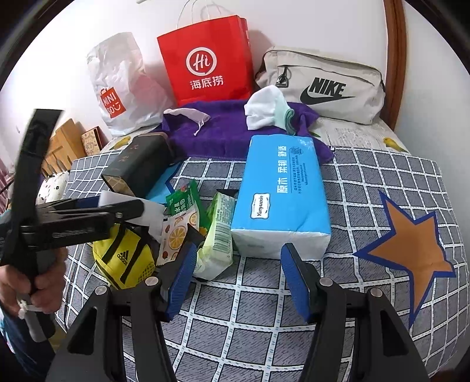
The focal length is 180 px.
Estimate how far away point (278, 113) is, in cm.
32.4
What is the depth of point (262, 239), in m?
0.155
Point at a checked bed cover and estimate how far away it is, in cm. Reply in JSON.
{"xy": [382, 182], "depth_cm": 22.4}
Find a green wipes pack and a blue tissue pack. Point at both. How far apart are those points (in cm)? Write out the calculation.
Green wipes pack: pixel (219, 235), depth: about 14.5 cm
Blue tissue pack: pixel (282, 194), depth: about 16.3 cm
Difference in the image plane: about 6.6 cm
Depth difference = 16.3 - 14.5 = 1.8 cm
Straight-line distance = sqrt(difference in the image plane^2 + depth difference^2) = sqrt(6.6^2 + 1.8^2) = 6.8 cm
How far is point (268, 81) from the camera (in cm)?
40.0
